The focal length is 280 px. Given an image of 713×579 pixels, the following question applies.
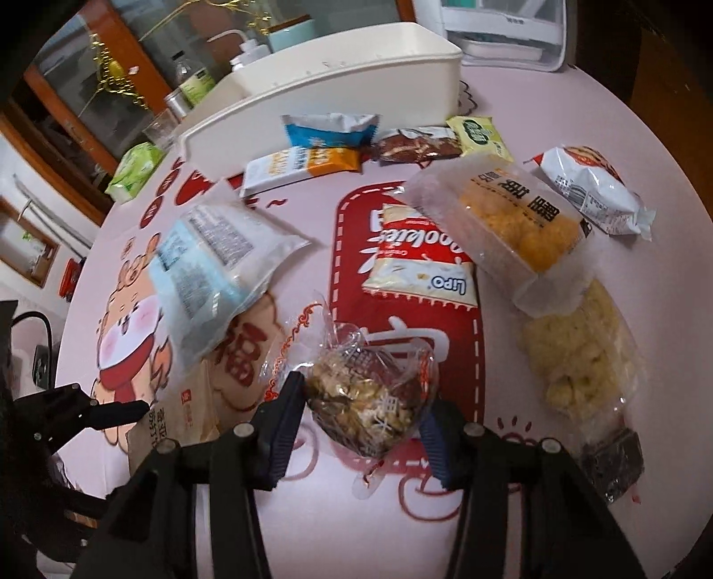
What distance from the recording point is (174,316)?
0.592ft

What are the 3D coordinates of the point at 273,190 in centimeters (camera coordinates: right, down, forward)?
(-8.3, -11.4, 24.2)

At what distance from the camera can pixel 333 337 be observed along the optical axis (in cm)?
12.4

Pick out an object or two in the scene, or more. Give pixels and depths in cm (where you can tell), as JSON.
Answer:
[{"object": "red-and-white cookie bag", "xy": [419, 263], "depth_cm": 15.7}, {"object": "white bag", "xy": [588, 187]}, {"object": "green tissue pack", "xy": [135, 169]}, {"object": "long white bin", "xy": [329, 89], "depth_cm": 18.0}]

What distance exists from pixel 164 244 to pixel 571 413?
0.34 meters

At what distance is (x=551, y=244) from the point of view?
0.355 ft

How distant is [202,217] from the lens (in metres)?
0.21

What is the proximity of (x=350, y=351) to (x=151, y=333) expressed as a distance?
0.23 meters

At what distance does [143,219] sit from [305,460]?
43.2 centimetres

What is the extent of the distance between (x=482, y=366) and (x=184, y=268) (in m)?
0.23

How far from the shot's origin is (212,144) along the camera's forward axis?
0.720 ft

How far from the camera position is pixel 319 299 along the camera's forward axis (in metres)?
0.18

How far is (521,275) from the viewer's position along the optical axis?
0.11 m

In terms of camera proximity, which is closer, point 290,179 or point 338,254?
point 338,254

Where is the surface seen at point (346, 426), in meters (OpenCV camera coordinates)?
(-0.004, 0.046, 0.097)

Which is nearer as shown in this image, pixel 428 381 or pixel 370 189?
pixel 428 381

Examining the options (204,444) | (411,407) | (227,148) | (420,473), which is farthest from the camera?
(227,148)

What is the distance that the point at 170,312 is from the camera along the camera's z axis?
184 millimetres
